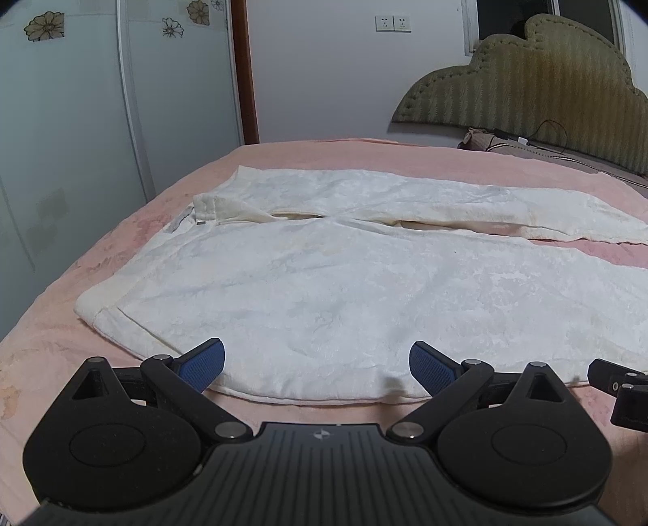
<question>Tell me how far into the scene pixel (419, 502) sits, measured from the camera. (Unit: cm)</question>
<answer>4.0 cm</answer>
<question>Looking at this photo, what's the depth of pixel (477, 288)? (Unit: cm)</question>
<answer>21.6 cm</answer>
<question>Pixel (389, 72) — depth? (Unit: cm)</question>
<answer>121.2 cm</answer>
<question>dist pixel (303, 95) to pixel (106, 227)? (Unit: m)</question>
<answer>1.150 m</answer>
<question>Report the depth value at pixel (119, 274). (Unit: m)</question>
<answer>0.240 m</answer>
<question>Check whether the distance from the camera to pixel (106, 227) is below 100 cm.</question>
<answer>Yes</answer>
